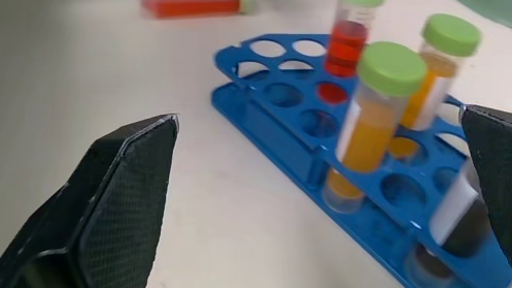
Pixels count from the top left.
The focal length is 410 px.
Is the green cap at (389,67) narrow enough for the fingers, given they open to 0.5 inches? No
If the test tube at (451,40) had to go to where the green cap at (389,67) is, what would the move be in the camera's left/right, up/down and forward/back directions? Left: 1.8 inches, down: 0.7 inches, back: 1.5 inches
